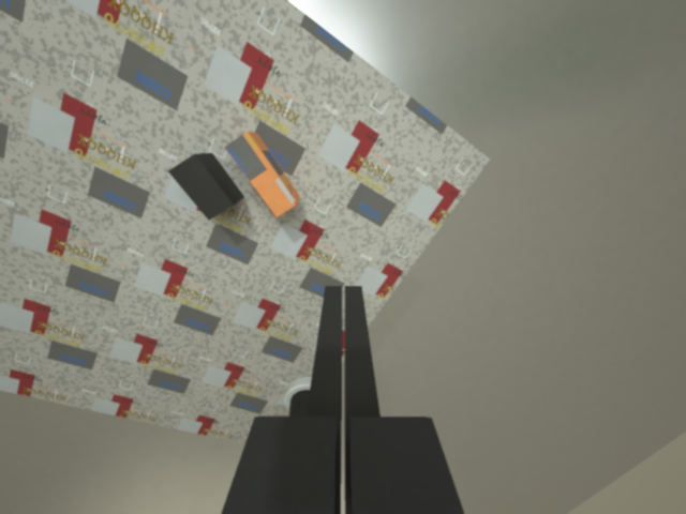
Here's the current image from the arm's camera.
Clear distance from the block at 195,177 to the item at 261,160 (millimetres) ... 34
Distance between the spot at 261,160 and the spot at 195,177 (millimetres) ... 83
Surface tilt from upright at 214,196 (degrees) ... 90
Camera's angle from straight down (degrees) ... 24
